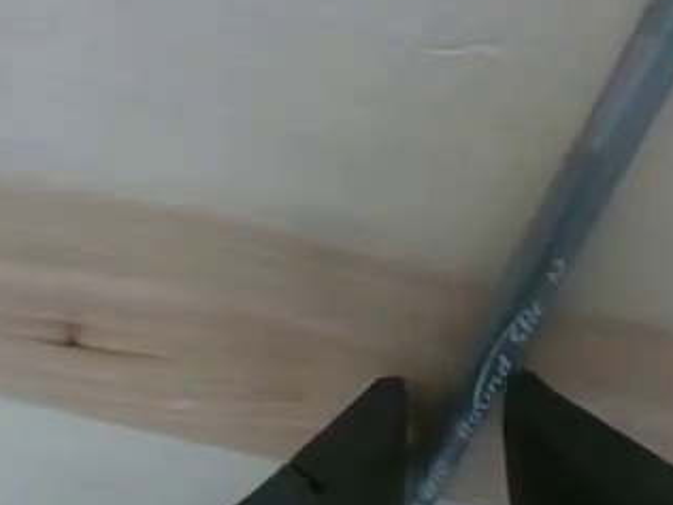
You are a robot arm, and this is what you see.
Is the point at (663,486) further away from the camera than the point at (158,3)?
no

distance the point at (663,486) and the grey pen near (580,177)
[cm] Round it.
4 centimetres

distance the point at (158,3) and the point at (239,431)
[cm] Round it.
6 centimetres

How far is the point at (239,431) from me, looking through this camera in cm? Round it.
11 centimetres

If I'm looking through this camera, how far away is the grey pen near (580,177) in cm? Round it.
9 centimetres

